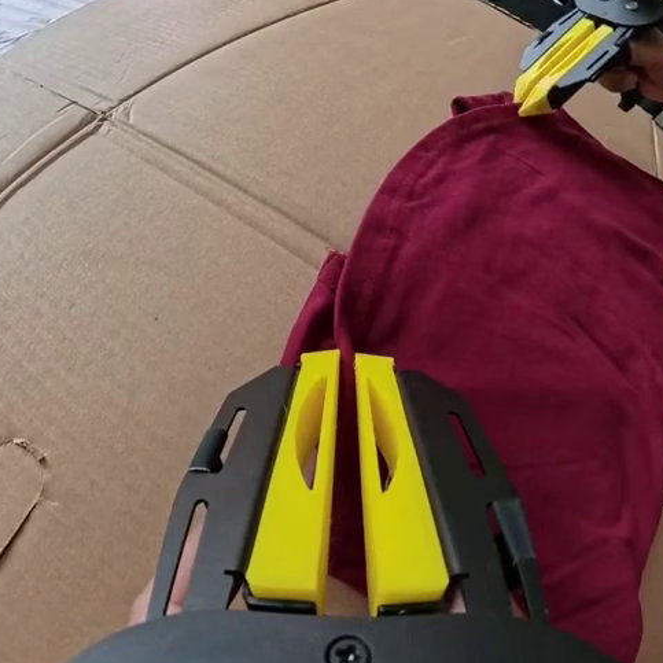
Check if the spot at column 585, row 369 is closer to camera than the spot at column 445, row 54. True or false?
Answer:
true
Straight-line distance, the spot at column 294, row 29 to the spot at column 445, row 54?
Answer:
Looks like 0.237 m.
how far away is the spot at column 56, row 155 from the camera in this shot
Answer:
Close to 0.305 m.
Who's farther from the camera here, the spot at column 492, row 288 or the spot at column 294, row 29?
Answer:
The spot at column 294, row 29 is further away.
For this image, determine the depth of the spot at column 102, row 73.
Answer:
It's roughly 0.364 m from the lens.
